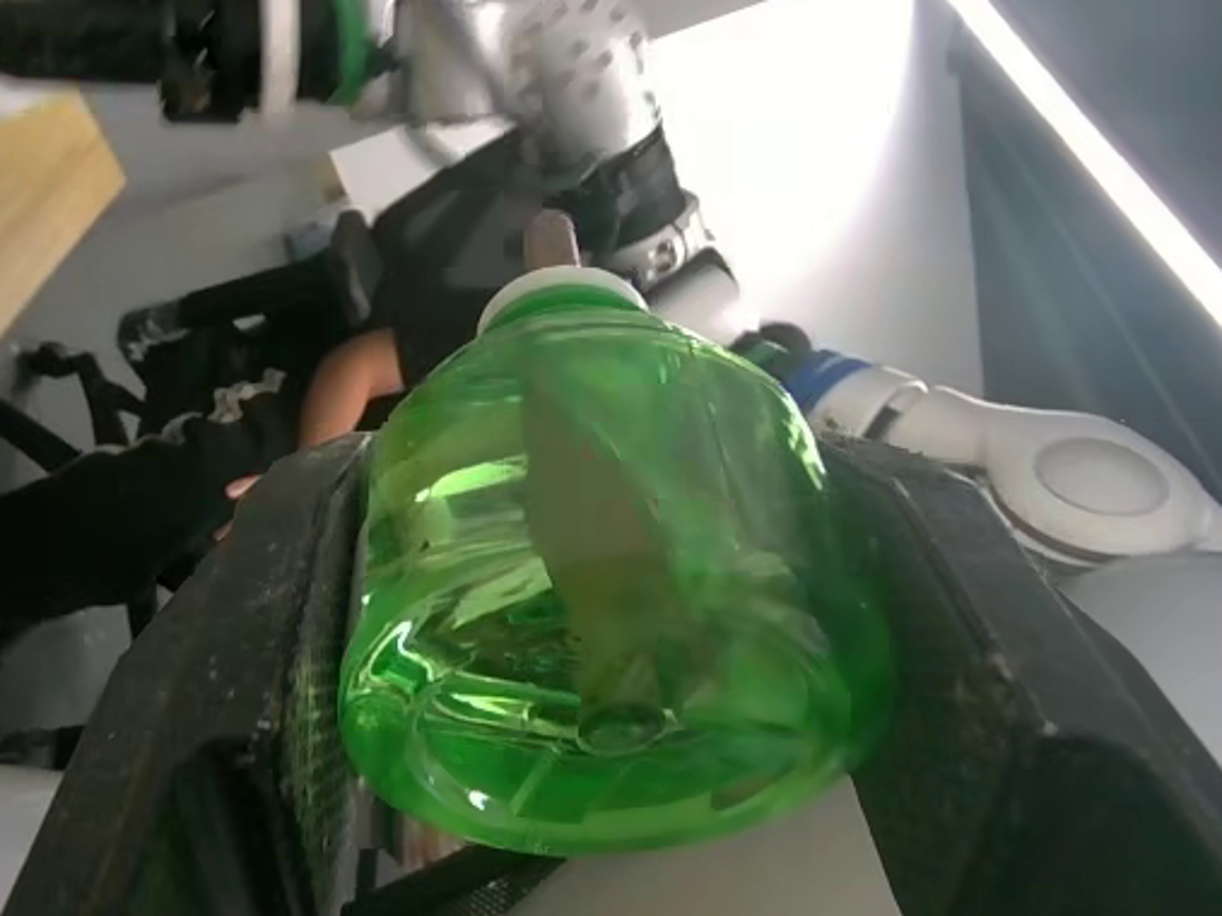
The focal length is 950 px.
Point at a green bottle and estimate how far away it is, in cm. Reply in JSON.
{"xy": [618, 647], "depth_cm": 7.2}
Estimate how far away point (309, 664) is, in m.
0.07
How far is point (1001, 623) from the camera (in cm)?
6.4
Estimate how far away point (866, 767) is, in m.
0.08
